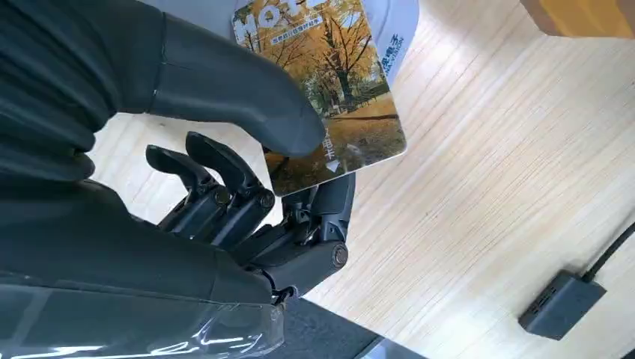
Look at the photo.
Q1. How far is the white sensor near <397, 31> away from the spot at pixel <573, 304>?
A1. approx. 31.7 cm

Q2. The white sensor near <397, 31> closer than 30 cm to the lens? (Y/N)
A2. Y

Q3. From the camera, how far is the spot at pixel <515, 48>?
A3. approx. 20.0 cm

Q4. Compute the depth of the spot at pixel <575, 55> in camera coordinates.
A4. approx. 20.9 cm

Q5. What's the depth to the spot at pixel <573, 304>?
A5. approx. 31.0 cm

